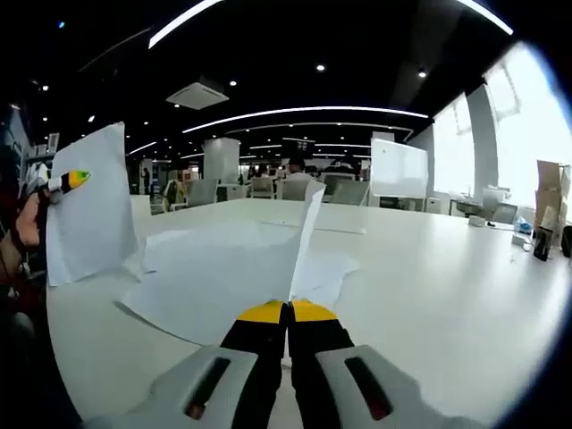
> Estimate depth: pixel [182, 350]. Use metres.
about 0.108 m
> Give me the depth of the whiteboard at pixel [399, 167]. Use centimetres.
about 173.9 cm
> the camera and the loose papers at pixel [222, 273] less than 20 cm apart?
no
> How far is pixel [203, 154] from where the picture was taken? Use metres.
about 5.104 m
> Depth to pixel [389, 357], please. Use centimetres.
about 10.3 cm
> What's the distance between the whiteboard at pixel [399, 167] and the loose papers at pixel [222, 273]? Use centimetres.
about 208.5 cm
